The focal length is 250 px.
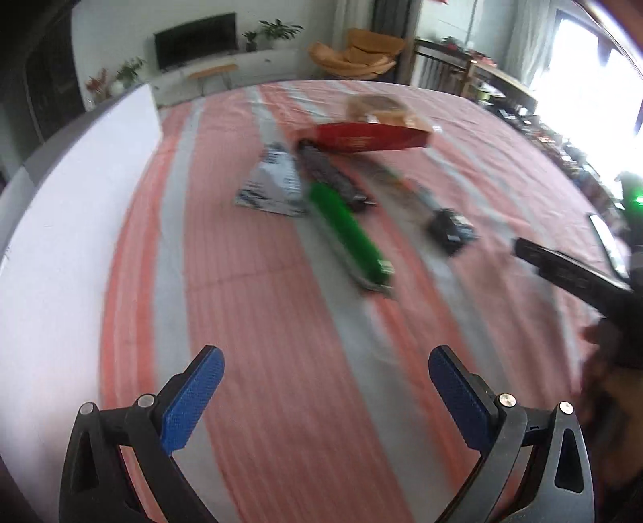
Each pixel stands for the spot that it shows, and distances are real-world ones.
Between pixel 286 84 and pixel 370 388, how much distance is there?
0.580 m

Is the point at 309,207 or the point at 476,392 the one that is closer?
the point at 476,392

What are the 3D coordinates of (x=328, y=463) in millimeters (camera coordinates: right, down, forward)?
(1, 99, 103)

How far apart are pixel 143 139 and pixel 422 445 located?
1.381 feet

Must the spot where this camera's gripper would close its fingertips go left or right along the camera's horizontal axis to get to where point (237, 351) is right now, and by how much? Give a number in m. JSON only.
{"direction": "left", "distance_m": 0.051}

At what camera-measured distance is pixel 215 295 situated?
15.1cm

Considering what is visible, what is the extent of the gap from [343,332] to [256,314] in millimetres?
53

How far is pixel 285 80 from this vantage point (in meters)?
2.006

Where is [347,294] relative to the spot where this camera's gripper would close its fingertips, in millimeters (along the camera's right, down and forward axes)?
(14, -23, 28)

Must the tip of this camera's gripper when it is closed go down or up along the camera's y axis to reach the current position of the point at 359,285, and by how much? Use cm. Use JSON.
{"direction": "up", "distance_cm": 2.9}

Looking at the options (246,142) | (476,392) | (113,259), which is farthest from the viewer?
(246,142)

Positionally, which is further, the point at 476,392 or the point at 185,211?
the point at 185,211

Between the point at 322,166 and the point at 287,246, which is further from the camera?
the point at 322,166

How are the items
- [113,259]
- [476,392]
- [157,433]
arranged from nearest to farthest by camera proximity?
[157,433], [476,392], [113,259]

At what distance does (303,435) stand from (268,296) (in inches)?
3.40

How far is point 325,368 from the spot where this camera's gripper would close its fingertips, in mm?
17

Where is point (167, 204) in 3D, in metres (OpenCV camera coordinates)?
(-0.153, -0.070, 0.197)

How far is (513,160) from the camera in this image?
0.326 metres

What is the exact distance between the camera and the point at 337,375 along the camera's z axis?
0.428ft

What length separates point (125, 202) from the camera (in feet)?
0.619

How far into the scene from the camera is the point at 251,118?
0.305m

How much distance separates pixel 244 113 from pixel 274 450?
42.2 cm

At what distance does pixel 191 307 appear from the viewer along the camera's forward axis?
145 mm

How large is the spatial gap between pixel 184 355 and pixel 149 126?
0.321 meters

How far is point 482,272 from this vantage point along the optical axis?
6.95 inches

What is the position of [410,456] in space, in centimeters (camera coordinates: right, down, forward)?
(4.7, 10.0, 10.6)

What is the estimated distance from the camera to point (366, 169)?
0.770ft
